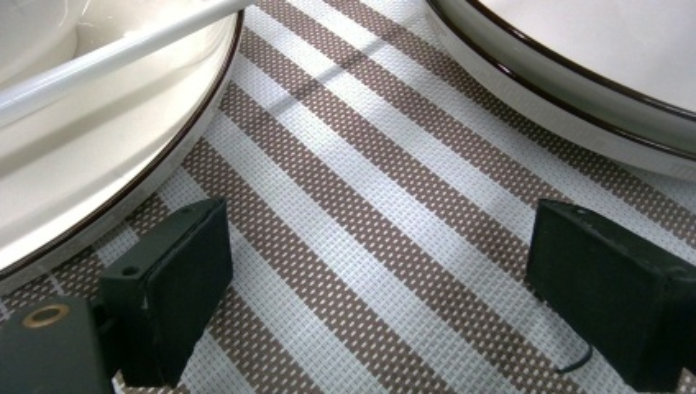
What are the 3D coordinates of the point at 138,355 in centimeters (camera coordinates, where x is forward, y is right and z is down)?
(5.6, -3.3, 2.5)

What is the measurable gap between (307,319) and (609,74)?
0.406ft

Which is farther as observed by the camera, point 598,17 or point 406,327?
point 598,17

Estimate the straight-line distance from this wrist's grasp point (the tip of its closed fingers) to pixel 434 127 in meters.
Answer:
0.038

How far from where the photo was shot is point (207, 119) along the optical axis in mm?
91

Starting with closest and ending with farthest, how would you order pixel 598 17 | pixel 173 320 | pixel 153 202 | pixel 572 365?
pixel 173 320
pixel 572 365
pixel 153 202
pixel 598 17

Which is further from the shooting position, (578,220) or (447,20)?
(447,20)

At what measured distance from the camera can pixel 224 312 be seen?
0.094m

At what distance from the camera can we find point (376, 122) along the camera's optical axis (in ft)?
0.403

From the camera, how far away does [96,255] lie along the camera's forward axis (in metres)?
0.101

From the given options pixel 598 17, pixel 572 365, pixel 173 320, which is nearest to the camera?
pixel 173 320

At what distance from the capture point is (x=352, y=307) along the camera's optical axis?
0.310 ft

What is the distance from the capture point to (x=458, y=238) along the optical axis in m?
0.103

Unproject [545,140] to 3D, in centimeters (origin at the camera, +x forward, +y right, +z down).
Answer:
(11.9, 6.6, -1.9)

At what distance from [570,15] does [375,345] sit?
0.137 meters

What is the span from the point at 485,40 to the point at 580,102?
0.090 ft

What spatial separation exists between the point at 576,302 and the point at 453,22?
0.248 ft

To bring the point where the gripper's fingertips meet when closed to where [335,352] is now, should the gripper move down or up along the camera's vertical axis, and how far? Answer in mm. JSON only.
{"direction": "down", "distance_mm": 31}

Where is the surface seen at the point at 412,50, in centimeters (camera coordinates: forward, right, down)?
(13.9, 2.5, -5.8)

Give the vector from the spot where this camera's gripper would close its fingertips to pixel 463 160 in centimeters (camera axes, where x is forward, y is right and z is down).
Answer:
(0.2, 2.8, -2.0)

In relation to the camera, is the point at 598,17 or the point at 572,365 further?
the point at 598,17

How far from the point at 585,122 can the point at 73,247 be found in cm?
11.8

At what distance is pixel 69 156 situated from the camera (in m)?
0.107

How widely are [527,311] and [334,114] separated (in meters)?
0.085

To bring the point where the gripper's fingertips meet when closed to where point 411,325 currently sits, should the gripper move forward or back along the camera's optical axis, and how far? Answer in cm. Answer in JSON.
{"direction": "back", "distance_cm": 2.1}

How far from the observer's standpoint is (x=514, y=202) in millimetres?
109

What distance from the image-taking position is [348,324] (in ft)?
0.304
